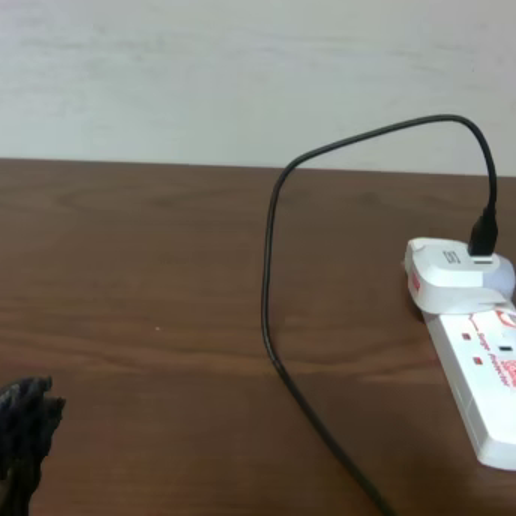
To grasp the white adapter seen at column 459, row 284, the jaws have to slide right.
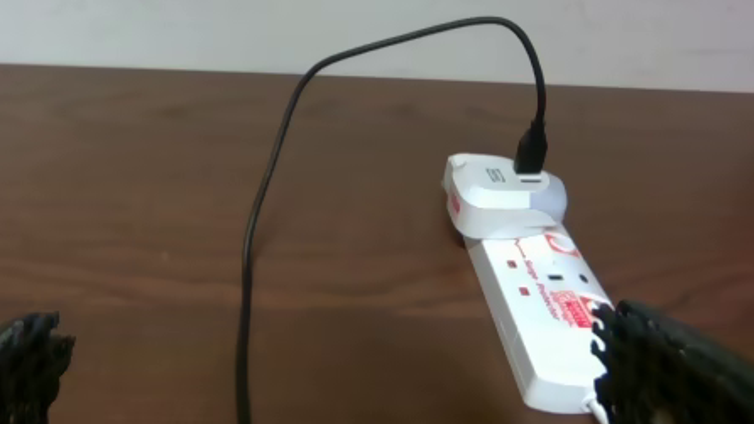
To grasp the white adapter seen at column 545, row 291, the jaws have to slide right.
